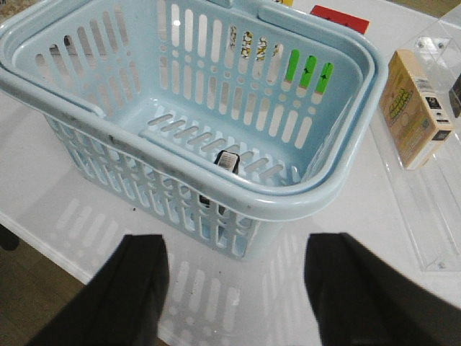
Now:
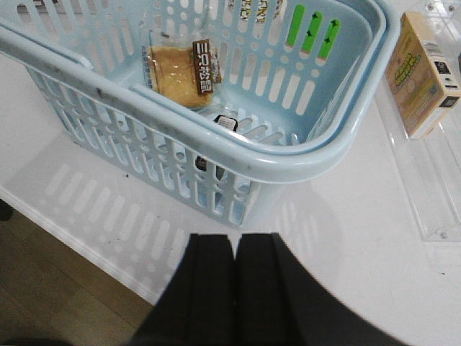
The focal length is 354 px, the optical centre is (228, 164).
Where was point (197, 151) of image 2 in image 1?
[200, 192]
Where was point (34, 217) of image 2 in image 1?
[45, 251]
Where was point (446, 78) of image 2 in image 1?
[438, 113]
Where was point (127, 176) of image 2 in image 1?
[134, 210]
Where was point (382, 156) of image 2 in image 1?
[380, 186]
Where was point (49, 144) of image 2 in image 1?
[60, 180]
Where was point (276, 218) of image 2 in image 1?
[278, 250]
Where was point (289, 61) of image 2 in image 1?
[287, 99]
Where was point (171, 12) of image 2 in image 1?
[176, 55]
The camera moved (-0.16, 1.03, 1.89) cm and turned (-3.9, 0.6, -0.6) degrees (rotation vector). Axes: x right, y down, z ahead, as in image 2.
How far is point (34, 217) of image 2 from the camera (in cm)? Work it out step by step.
In image 1: (45, 251)
Lens distortion: small
Corrected for the turn = (45, 251) rotated by (3.9, -0.6, 0.6) degrees = (42, 224)
Disparity in x = 42 - 34 = 8 px, too small to triangulate
Estimated depth ~ 37.1 cm
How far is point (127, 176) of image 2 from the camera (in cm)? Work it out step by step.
In image 1: (134, 210)
Lens distortion: small
Corrected for the turn = (134, 210) rotated by (3.9, -0.6, 0.6) degrees = (130, 185)
Disparity in y = 185 - 176 = 9 px, too small to triangulate
Estimated depth ~ 40.4 cm
